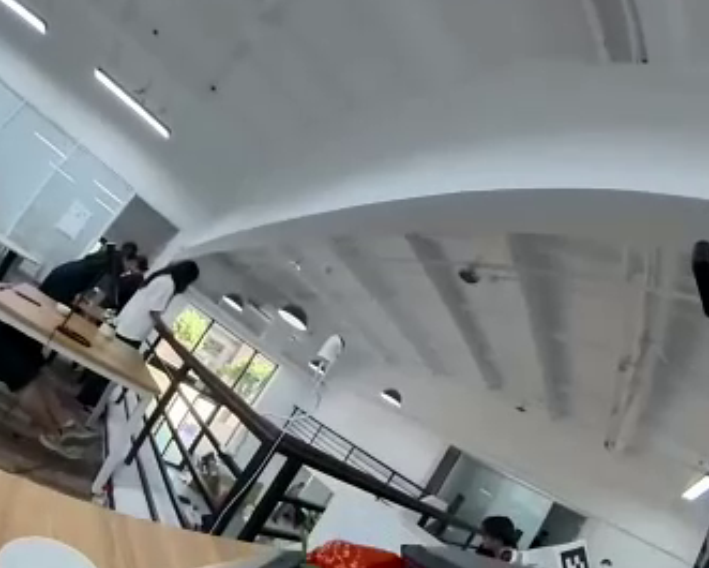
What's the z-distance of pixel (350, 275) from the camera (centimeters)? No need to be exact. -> 590 centimeters.
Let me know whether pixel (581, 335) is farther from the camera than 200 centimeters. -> Yes.
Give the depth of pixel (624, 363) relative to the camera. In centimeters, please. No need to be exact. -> 292 centimeters.
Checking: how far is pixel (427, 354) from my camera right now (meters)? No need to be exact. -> 6.65 meters.
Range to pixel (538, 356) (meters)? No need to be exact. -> 4.13 meters.
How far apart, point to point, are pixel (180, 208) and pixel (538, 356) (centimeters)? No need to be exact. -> 577 centimeters.
